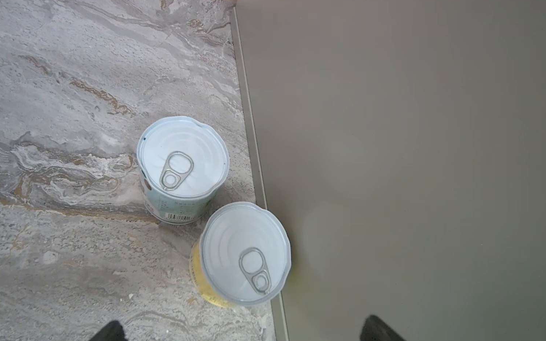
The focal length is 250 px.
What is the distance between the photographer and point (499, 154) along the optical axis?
0.330 feet

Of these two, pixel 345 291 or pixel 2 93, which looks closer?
pixel 345 291

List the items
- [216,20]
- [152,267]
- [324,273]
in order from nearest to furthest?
[324,273] < [152,267] < [216,20]

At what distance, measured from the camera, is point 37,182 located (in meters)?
0.19

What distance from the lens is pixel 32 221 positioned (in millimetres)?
178

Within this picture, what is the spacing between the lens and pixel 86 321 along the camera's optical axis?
16.6 cm

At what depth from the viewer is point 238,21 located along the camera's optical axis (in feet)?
1.22

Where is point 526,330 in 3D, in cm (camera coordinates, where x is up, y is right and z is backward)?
(-5.1, 8.5, -9.1)

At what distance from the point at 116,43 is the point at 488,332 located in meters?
0.39

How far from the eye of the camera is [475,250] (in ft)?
0.34

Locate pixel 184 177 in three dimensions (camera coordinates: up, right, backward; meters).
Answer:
(-0.006, -0.072, -0.190)

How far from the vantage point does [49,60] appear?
9.64 inches

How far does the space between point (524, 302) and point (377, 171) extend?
0.07 metres

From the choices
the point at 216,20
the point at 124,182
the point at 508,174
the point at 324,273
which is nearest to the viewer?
the point at 508,174

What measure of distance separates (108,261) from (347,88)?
225 millimetres

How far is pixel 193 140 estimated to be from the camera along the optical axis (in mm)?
208

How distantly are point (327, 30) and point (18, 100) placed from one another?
286 mm

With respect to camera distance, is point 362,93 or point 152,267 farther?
point 152,267

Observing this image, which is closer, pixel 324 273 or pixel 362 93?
pixel 362 93

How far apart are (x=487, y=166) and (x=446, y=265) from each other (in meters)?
0.04

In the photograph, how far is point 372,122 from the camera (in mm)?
151

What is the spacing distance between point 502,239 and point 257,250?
13.7 cm

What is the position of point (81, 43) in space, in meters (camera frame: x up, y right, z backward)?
(0.137, -0.222, -0.270)
